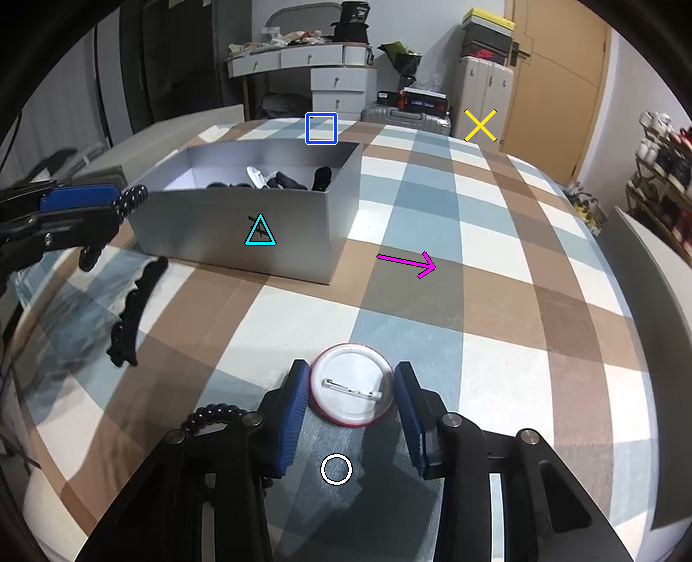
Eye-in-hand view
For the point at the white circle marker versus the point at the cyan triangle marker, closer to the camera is the point at the white circle marker.
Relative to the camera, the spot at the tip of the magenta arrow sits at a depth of 7.2 inches.
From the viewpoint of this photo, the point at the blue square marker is 16.7 inches away.
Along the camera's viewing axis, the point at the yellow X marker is 44.8 inches out.
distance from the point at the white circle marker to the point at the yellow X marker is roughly 64.9 inches
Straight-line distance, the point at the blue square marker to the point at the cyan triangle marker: 15.7 inches.
